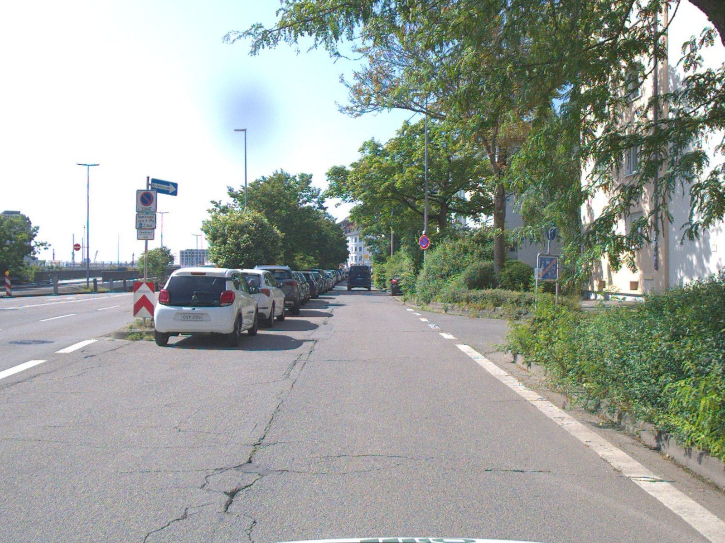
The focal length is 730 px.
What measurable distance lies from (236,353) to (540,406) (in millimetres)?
6771

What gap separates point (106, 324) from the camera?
20.3m

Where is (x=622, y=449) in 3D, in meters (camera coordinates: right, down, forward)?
(2.24, 1.46, 6.27)

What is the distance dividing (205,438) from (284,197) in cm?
4451

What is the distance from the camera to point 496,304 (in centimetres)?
2502

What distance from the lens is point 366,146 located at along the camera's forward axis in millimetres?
40682

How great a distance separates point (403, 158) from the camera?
35727mm

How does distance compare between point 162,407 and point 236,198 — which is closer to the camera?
point 162,407

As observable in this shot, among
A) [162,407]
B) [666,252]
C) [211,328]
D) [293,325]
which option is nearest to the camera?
[162,407]

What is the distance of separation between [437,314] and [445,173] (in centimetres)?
1325

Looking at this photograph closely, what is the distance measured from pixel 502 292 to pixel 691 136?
1838 cm

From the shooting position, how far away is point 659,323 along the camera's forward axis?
7.06 meters

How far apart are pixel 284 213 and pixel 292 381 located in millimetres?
39932

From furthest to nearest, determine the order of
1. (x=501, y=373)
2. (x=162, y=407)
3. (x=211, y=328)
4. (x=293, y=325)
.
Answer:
(x=293, y=325)
(x=211, y=328)
(x=501, y=373)
(x=162, y=407)

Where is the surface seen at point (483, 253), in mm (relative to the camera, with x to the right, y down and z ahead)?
(5168, -756, 31253)

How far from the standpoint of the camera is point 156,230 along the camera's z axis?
16617mm

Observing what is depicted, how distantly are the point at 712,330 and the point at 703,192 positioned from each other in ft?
5.36

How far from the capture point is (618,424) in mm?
7188

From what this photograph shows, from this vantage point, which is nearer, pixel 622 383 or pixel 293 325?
pixel 622 383

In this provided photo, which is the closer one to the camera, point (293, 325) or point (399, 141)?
point (293, 325)

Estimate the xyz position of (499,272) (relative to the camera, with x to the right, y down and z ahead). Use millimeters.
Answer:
(5108, 37, 27208)

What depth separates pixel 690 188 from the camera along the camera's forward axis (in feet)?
22.0

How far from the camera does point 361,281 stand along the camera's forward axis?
5699 cm
